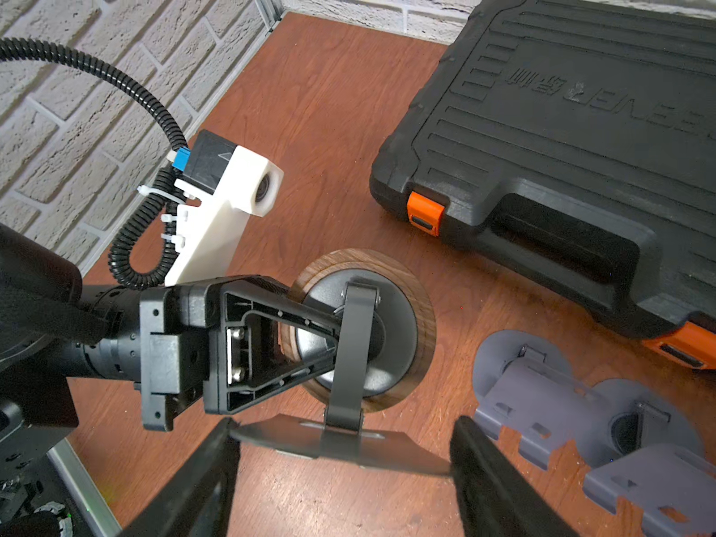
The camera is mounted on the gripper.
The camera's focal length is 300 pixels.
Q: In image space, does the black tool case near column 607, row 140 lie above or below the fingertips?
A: above
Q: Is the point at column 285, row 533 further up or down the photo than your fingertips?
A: down
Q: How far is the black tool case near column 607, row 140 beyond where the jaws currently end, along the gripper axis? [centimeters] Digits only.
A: 21.4
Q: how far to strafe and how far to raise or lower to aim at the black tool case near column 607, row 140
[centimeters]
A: right: 22.2 / up: 6.0
